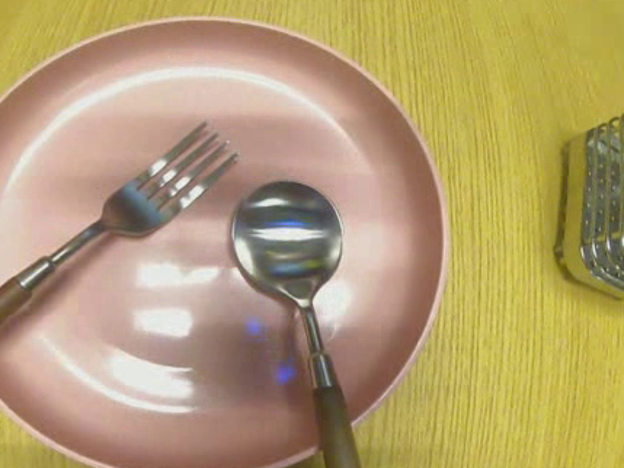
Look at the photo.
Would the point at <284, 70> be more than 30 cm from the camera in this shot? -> No.
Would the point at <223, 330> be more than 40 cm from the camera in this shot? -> No.
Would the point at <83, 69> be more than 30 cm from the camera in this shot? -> No.
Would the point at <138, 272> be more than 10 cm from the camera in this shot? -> Yes.
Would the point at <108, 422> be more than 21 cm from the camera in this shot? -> No.
